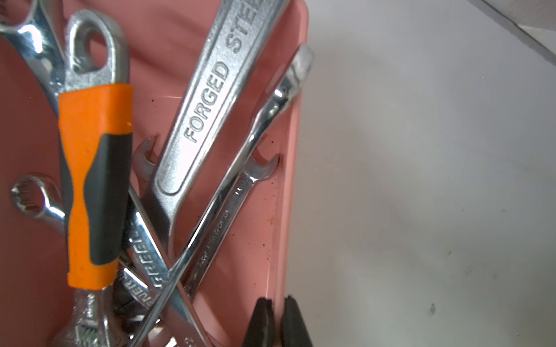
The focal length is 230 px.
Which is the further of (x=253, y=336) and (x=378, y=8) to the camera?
(x=378, y=8)

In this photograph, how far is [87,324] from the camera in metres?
0.105

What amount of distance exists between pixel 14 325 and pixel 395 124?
27.4 centimetres

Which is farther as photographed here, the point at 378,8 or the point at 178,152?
the point at 378,8

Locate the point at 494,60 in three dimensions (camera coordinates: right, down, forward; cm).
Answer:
(19.1, -9.3, 21.2)

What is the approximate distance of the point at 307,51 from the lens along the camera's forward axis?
0.091 m

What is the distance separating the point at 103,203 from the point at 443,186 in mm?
226

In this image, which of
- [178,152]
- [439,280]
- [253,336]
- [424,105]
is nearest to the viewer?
[253,336]

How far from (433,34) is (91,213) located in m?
0.282

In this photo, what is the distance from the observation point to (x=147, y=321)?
115mm

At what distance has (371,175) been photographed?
0.186 m

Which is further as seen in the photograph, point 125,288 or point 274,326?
point 125,288

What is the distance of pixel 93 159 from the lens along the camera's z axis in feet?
0.291

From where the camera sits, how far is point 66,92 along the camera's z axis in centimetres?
9.0

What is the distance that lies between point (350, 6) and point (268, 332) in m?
0.246

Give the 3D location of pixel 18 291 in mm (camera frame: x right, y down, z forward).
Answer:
(-140, 59, 116)

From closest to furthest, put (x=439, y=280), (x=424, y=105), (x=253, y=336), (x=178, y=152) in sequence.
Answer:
(x=253, y=336), (x=178, y=152), (x=439, y=280), (x=424, y=105)

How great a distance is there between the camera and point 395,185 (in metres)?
0.186

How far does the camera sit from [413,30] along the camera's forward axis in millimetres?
213

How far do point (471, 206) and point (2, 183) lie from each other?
305 millimetres

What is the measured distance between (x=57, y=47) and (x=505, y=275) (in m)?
0.304

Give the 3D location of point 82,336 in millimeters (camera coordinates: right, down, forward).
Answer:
(-97, 75, 107)

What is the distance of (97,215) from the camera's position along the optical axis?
0.302 feet
